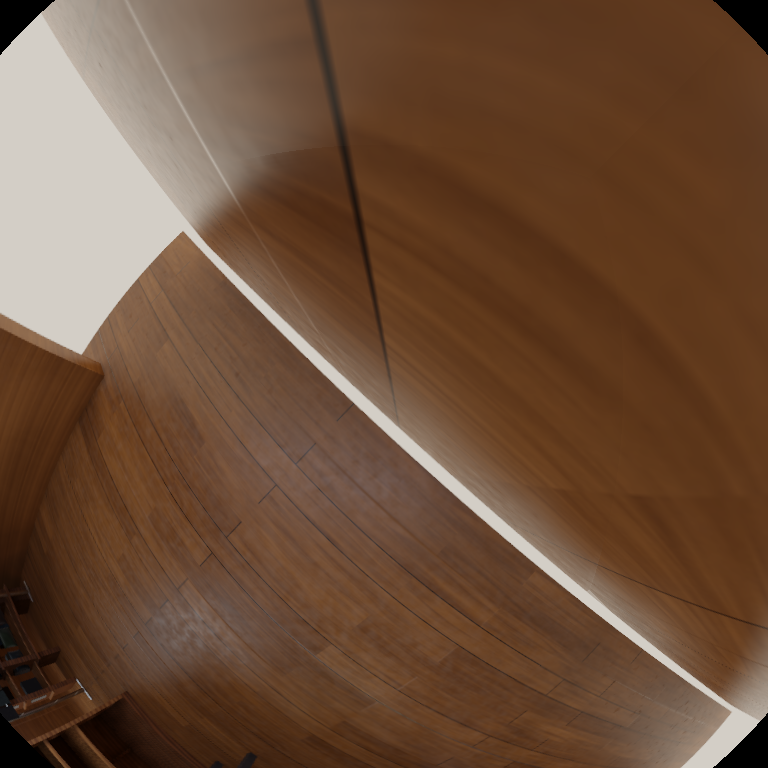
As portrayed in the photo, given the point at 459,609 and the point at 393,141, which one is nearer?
the point at 393,141

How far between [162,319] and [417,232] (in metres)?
1.986

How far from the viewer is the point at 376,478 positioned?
3.946 ft

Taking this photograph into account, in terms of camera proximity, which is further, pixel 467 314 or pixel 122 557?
pixel 122 557

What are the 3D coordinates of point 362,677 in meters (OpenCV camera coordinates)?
(-0.099, 1.355, 0.940)

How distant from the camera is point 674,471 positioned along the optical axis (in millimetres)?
112

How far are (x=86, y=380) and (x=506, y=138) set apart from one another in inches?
94.16

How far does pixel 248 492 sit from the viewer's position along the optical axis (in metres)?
1.219

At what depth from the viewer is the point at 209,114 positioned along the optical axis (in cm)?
17.2

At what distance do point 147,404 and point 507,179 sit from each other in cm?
191.4

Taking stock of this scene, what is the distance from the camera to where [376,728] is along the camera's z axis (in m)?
0.826

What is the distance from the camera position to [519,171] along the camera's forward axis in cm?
7.8

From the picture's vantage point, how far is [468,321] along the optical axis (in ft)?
0.621

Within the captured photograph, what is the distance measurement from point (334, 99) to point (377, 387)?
68.4 cm

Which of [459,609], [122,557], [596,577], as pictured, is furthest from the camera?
[122,557]

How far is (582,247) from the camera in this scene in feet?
0.274

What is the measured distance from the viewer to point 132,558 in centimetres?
113.8

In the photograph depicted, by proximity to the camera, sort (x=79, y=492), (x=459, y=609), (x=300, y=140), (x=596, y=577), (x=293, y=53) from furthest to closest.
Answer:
(x=79, y=492) > (x=459, y=609) > (x=596, y=577) > (x=300, y=140) > (x=293, y=53)

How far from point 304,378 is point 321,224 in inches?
45.57

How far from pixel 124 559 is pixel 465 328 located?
216.1cm

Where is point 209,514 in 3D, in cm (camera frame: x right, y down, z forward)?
(-83.3, 62.3, 119.9)

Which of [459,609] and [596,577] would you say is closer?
[596,577]

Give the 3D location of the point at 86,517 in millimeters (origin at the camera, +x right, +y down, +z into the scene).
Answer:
(-2018, 905, 1211)
